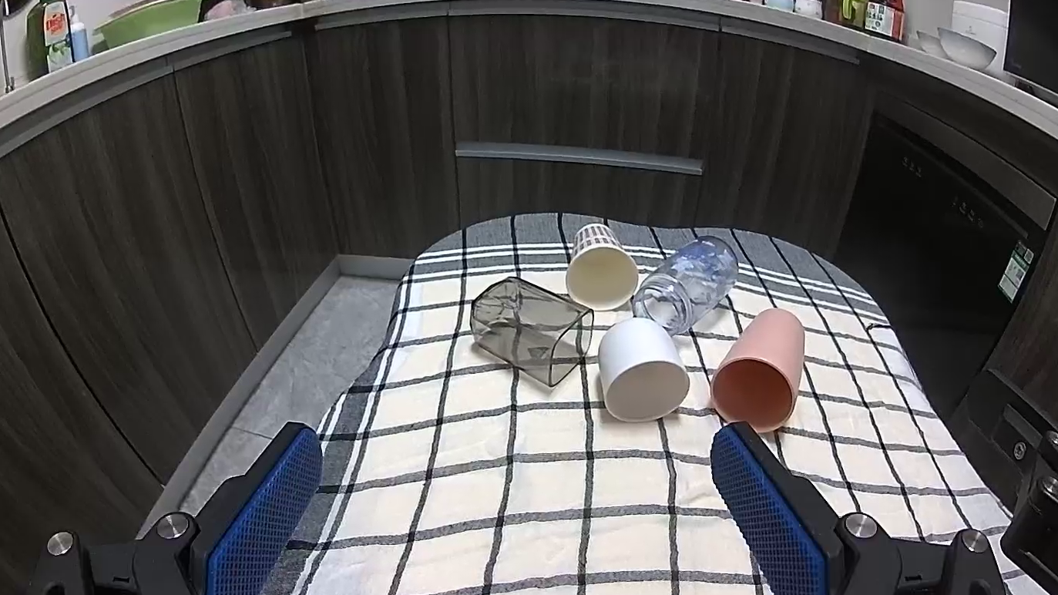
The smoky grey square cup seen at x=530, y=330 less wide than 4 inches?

yep

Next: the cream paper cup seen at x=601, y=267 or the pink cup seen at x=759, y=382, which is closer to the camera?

the pink cup

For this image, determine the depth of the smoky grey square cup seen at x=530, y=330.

about 14.9 inches

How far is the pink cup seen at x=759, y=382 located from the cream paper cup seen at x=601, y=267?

about 7.5 inches

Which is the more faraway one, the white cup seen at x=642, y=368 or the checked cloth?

the white cup

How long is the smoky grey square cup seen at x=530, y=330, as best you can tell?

about 4.2 inches

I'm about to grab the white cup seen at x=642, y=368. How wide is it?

about 2.5 inches

